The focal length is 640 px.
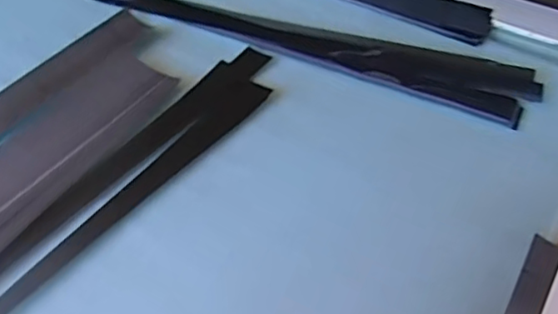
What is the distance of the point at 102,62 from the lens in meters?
0.94

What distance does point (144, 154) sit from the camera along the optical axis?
0.81 m

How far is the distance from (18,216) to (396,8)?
2.115 ft

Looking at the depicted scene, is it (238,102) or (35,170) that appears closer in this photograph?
(35,170)

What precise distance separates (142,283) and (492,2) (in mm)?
723

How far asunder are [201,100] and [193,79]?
2.01 inches

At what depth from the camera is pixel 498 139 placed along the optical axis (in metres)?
0.84

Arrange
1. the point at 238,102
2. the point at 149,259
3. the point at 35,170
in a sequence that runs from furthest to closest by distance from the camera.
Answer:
1. the point at 238,102
2. the point at 35,170
3. the point at 149,259

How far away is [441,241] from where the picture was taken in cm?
74.1

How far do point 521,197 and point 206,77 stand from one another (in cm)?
44.5

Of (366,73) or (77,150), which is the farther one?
(366,73)

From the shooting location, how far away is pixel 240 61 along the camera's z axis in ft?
3.09

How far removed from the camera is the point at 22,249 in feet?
2.37

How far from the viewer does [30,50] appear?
0.99 m

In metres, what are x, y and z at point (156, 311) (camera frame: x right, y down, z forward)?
(-0.132, 0.164, 0.689)

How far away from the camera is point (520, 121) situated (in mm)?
863

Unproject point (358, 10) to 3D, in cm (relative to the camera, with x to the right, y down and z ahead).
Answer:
(13.0, -24.2, 103.6)

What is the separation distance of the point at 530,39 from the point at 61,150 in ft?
2.30

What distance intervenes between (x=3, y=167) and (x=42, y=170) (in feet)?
0.15

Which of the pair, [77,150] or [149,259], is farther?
[77,150]

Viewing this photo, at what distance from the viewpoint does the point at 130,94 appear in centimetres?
88.8

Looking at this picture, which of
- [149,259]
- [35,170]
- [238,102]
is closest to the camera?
[149,259]

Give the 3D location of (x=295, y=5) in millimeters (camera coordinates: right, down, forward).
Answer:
(27, -262, 1081)
